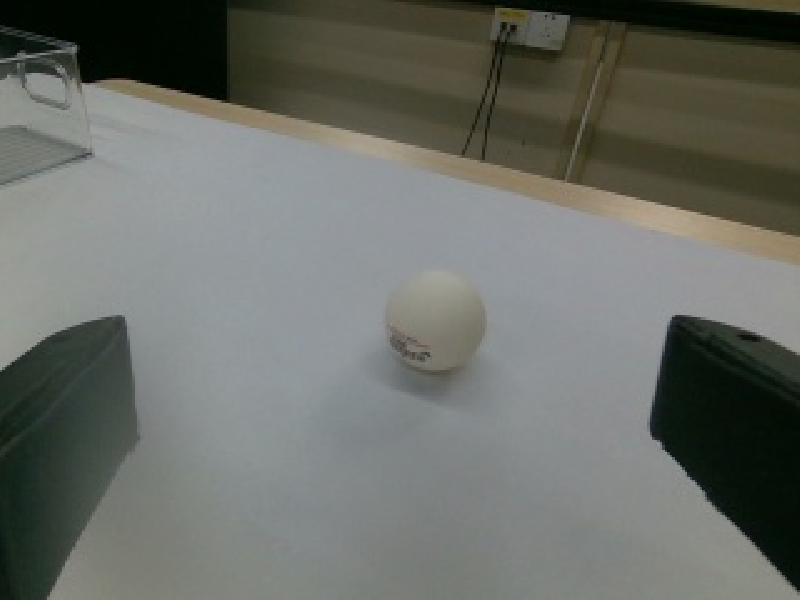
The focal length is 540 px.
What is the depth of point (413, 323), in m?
0.205
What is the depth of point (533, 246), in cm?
31.6
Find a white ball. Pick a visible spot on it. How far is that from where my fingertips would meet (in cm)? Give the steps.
Where the fingertips would meet: pixel (386, 341), depth ~ 11.2 cm
White ball: pixel (436, 308), depth ~ 20.4 cm
Ahead = object depth - fingertip depth = 20.4 - 11.2 = 9.2 cm
Right of the fingertips ~ 2.6 cm
Down from the fingertips ~ -0.5 cm
Straight-line distance = sqrt(ahead**2 + right**2 + down**2) = sqrt(9.2**2 + 2.6**2 + (-0.5)**2) = 9.6 cm
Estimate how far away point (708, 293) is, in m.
0.285
